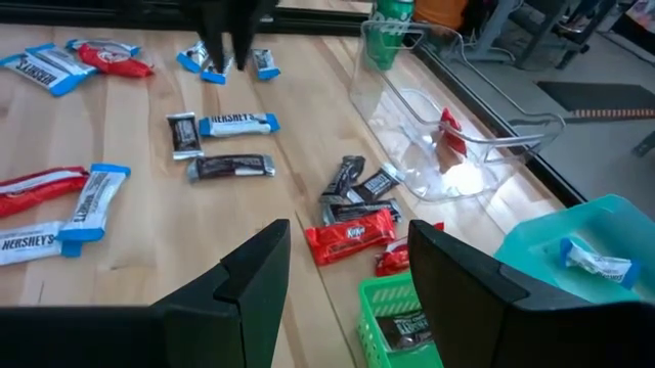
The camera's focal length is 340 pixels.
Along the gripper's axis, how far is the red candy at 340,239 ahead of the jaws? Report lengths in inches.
Roughly 7.1 inches ahead of the tips.
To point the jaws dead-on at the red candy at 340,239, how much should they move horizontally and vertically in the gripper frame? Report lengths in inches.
Go 0.1 inches to the right and 4.1 inches down.
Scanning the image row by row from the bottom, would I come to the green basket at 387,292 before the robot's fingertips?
Yes.
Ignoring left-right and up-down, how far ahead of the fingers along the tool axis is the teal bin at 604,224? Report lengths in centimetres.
Roughly 24.6 centimetres ahead of the tips.
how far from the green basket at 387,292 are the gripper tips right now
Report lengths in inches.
6.5 inches, roughly.
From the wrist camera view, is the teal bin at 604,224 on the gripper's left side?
No.
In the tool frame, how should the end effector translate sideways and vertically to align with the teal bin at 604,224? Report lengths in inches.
Aligning the claw with the teal bin at 604,224 in gripper coordinates takes 12.2 inches to the right and 4.9 inches down.
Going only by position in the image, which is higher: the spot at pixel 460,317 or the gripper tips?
The gripper tips are higher in the image.
